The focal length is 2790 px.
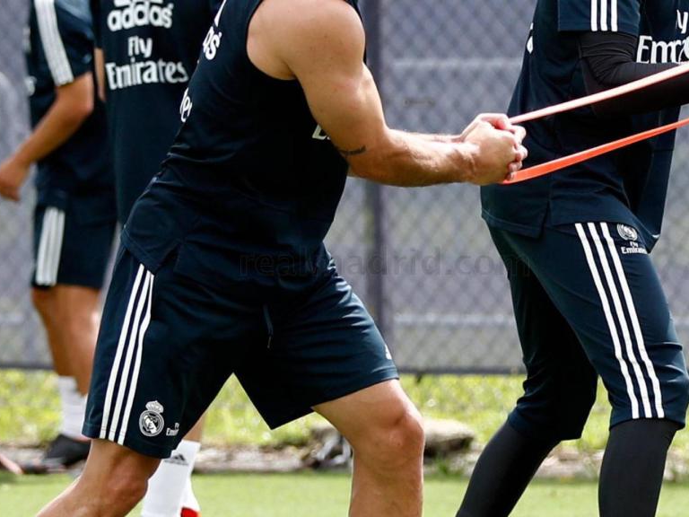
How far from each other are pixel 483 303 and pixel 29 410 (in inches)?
105

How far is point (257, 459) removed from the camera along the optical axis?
11.9 metres

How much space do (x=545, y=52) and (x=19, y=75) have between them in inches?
233

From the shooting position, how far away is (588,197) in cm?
690

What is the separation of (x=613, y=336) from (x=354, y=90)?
125cm

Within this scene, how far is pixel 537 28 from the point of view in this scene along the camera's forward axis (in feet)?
23.4

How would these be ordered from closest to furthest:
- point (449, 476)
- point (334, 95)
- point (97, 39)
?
point (334, 95) < point (97, 39) < point (449, 476)

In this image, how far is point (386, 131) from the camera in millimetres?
6050

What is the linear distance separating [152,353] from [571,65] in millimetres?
1482

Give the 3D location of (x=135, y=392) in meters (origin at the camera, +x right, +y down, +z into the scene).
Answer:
(-0.46, 0.30, 6.16)

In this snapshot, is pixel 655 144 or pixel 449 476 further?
pixel 449 476

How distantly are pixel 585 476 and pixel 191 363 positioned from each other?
4.94 m

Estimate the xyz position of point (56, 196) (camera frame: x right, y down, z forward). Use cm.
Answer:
(-115, -25, 1120)

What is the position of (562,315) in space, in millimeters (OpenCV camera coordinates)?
(580, 152, 7440)

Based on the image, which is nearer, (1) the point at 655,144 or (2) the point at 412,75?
(1) the point at 655,144

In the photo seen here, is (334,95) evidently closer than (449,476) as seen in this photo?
Yes

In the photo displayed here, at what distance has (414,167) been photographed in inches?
242

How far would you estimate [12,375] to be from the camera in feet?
47.0

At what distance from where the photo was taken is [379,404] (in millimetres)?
6488

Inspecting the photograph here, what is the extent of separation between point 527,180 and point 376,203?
15.2ft

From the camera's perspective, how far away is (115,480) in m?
6.20

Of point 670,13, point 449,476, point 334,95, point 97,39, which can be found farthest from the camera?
point 449,476

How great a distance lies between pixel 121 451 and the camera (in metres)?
6.22
